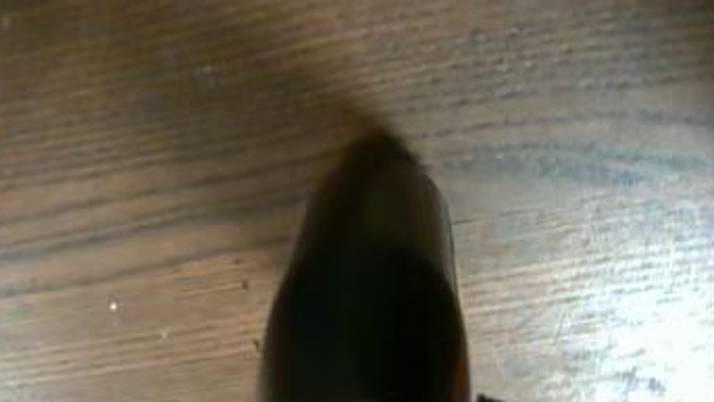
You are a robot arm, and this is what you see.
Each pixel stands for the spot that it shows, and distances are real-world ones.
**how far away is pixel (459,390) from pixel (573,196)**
Around 8.3 centimetres

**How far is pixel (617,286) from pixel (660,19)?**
Around 6.4 centimetres

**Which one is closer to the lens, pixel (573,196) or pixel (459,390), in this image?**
Pixel (459,390)

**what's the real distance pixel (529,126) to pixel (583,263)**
Around 3.8 centimetres

